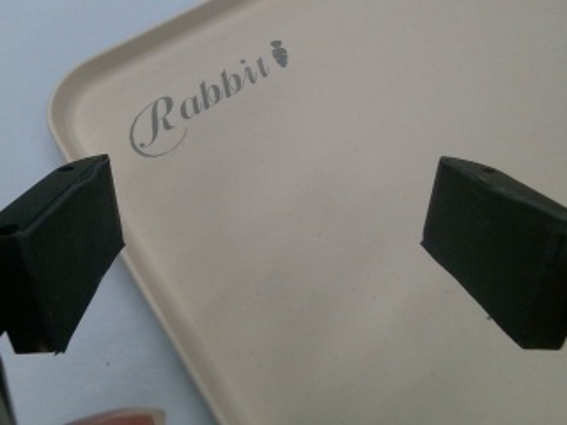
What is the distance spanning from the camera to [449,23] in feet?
0.755

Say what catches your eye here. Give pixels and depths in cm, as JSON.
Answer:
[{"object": "tray", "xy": [337, 114], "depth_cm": 20.3}]

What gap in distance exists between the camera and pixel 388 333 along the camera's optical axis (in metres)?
0.161

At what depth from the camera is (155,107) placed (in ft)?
0.647

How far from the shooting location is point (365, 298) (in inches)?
6.56

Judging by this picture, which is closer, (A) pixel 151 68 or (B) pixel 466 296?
(B) pixel 466 296

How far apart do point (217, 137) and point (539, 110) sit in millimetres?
167

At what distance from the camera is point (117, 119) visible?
0.193 metres

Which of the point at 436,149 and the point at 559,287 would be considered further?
the point at 436,149

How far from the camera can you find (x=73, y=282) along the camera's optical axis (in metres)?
0.077

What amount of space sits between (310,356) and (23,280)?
117mm

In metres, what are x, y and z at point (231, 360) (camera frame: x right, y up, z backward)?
(-0.021, -0.059, -0.153)

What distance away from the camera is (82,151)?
18.4cm

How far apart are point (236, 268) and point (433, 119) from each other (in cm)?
12.7

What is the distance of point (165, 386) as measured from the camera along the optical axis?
149 millimetres

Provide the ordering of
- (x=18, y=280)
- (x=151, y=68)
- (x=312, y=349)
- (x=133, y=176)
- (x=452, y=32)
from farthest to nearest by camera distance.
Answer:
(x=452, y=32) → (x=151, y=68) → (x=133, y=176) → (x=312, y=349) → (x=18, y=280)

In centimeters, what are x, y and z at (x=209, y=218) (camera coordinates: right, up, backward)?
(-3.4, -0.3, -17.6)

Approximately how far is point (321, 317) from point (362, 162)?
0.258 feet
